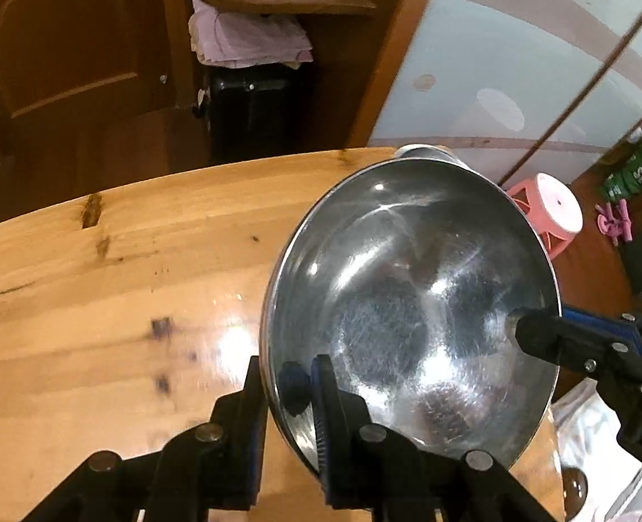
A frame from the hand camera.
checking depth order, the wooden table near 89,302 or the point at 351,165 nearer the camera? wooden table near 89,302
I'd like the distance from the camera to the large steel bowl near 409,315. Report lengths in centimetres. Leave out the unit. 14.5
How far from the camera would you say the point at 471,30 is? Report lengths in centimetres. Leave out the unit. 52.9
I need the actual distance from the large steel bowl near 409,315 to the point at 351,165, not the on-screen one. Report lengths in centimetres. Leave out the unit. 26.8
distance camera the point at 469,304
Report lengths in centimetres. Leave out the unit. 14.5
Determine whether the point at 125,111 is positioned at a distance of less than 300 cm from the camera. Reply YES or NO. YES
